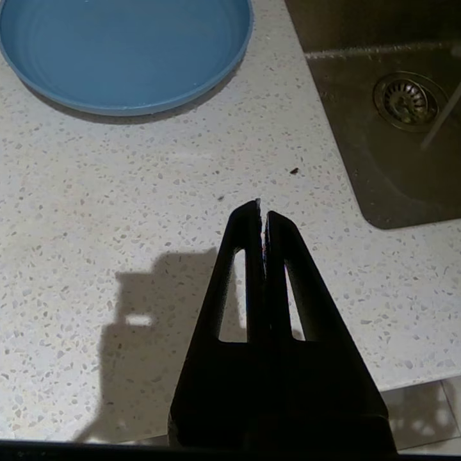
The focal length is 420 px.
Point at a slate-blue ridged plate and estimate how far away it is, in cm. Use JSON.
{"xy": [124, 50], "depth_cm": 34.2}
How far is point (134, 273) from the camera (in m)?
0.27
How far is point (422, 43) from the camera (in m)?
0.65
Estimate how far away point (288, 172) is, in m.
0.31
